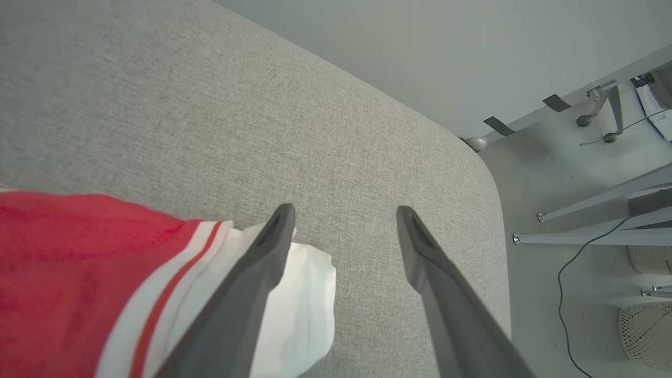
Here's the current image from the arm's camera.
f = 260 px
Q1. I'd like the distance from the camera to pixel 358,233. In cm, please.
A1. It's roughly 18.9 centimeters from the lens.

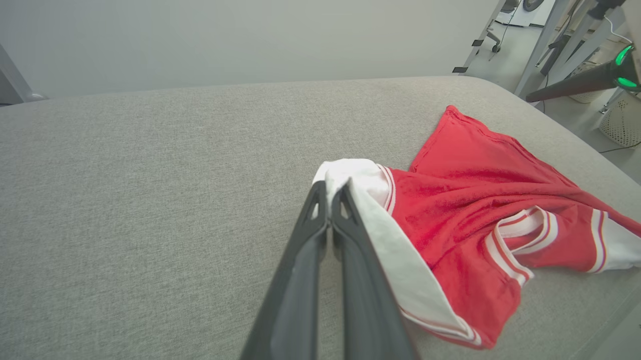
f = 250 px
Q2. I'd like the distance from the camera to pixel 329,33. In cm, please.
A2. It's roughly 60.6 centimeters from the lens.

